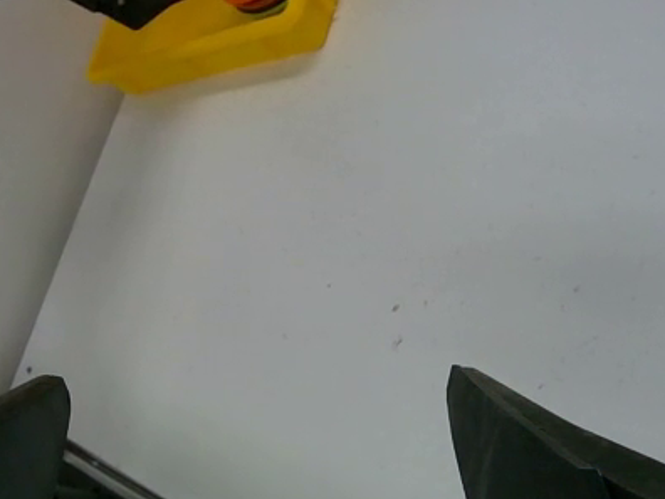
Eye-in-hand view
which is nearer, pixel 7,27 or the bin @ 244,36
bin @ 244,36

Pixel 309,291: less than 30 cm from camera? True or false?
false

Would you say pixel 450,140 sits under 25 cm away from the camera? True or false?
false

Depth of pixel 44,2 from the viewer (centimeters)? Number only.
84.7

Estimate the distance from the camera to pixel 56,241. Give it in centimeters. Number only.
86.8

If I'm looking through this camera, how far away is pixel 188,249 (centimeters)? Number only.
67.1

Give me the range from the camera to pixel 434,432. Give it in centimeters. Number only.
43.5

